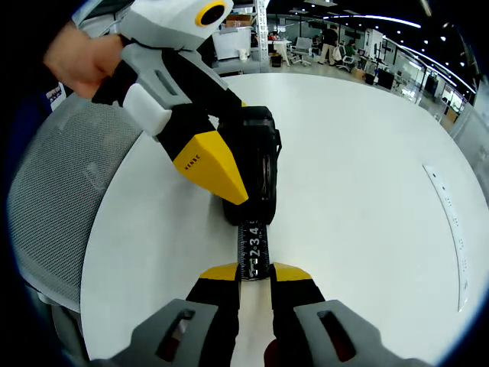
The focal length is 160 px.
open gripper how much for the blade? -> About 22mm across.
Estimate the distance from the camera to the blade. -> Estimated at 114mm.
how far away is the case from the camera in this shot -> Maybe 111mm.
